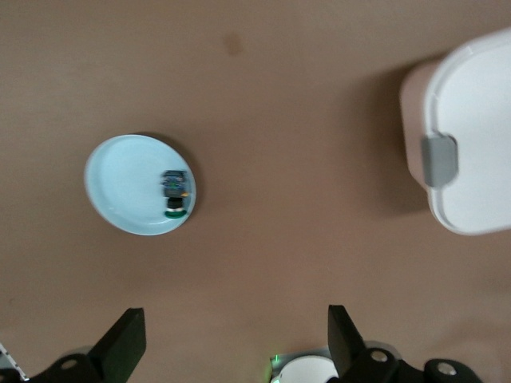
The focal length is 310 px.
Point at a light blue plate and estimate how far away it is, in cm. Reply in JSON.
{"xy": [124, 167], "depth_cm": 53.1}
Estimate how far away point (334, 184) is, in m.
0.54
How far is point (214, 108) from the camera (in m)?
0.49
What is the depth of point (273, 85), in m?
0.48
